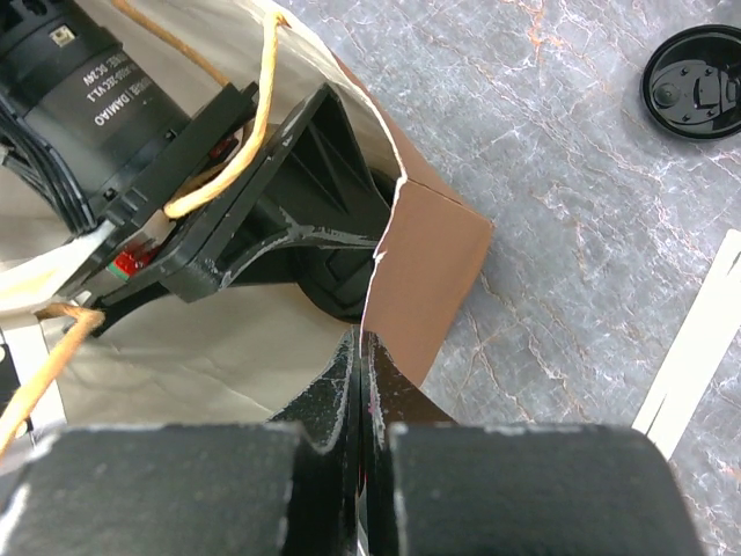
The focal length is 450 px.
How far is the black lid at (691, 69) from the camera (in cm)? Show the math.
Physical span ~ 8.5 cm
Edges: (691, 29), (691, 138)
Span in the image = 138 - 29 = 109 px
Depth = focal length * physical span / span in the image = 450 * 8.5 / 109 = 35.1 cm
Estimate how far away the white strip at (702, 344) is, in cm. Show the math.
Physical span ~ 3.7 cm
Edges: (679, 333), (724, 355)
Span in the image = sqrt((724 - 679)**2 + (355 - 333)**2) = 50 px
Depth = focal length * physical span / span in the image = 450 * 3.7 / 50 = 33.3 cm
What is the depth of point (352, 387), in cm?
9.8
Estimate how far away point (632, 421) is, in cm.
35.8
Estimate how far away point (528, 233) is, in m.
0.38
